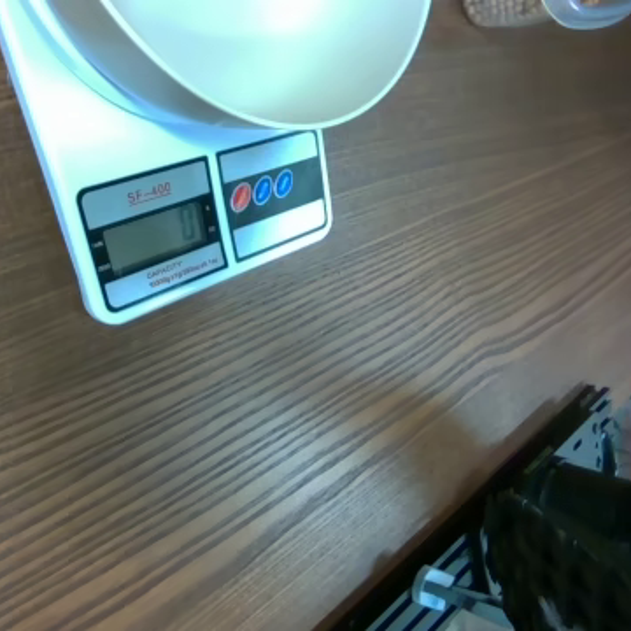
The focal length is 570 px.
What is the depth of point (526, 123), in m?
0.464
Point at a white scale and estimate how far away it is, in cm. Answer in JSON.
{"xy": [191, 200], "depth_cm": 26.7}
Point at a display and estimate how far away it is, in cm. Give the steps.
Pixel: (149, 239)
Edges: (149, 216), (163, 258)
Size in the image = √((163 − 149)² + (258 − 216)²) = 44 px
Real size ≈ 2.0 cm
Distance = focal length × real size ÷ size in the image = 570 × 2.0 ÷ 44 = 25.9 cm
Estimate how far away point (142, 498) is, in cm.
28.6
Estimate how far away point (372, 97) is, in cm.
21.4
